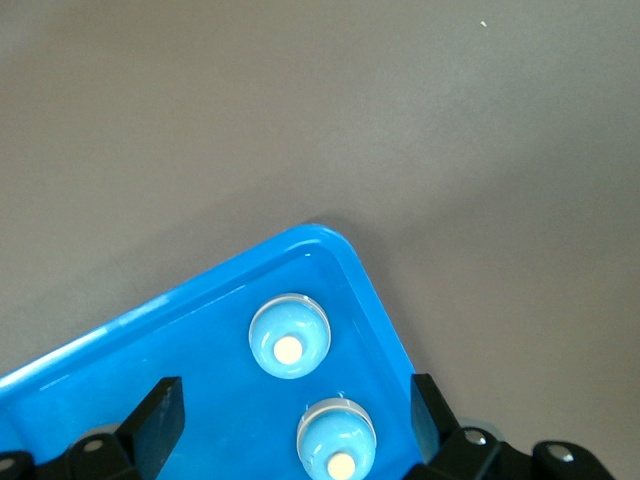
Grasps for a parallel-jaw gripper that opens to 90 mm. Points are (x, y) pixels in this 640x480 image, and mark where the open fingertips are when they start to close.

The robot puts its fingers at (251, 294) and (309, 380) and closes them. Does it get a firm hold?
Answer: Yes

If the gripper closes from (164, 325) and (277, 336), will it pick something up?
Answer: No

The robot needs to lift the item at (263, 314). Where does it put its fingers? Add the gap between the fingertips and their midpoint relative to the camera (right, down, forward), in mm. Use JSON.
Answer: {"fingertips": [[237, 325], [343, 336]], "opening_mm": 84, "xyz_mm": [-25, 71, 305]}

